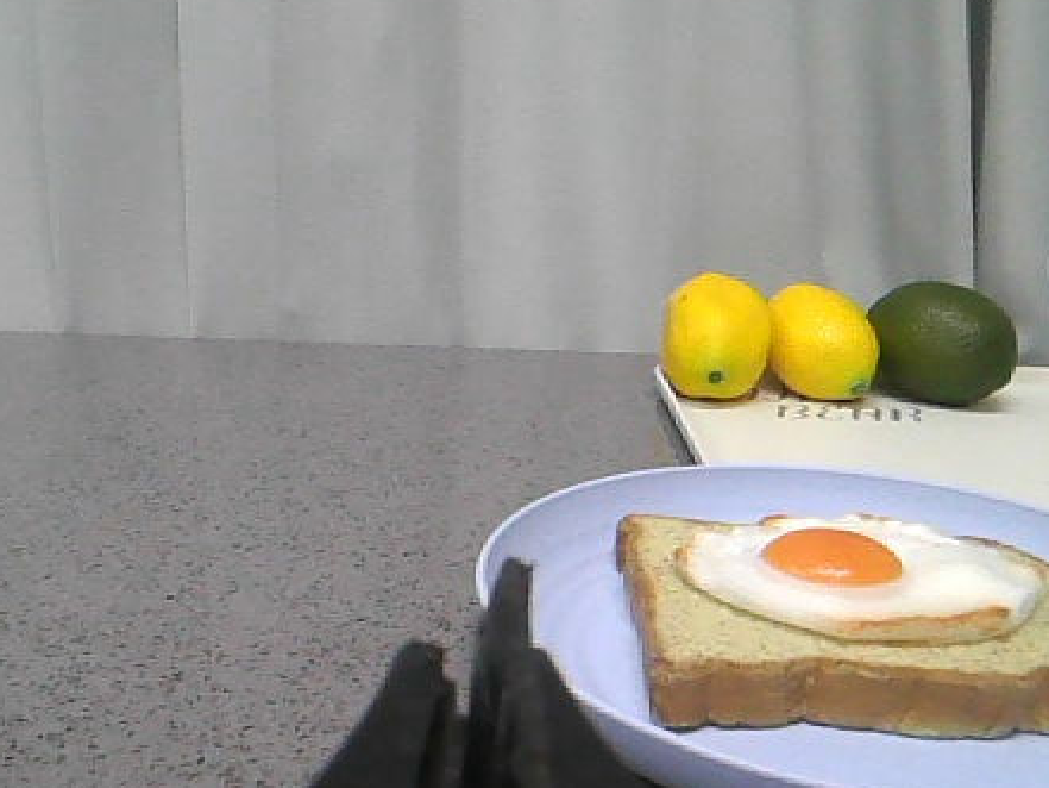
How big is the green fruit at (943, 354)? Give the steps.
Physical span ≈ 6.9 cm
Opposite edges: (943, 282), (943, 403)
Span in the image = 403 - 282 = 121 px
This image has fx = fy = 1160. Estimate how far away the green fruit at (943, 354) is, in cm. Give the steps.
Depth = focal length · physical span / span in the image = 1160 · 6.9 / 121 = 66.1 cm
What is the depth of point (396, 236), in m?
0.767
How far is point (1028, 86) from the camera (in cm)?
71.9
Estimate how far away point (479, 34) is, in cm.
72.3
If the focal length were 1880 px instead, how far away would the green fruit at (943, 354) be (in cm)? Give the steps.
Depth = focal length · physical span / span in the image = 1880 · 6.9 / 121 = 107.2 cm
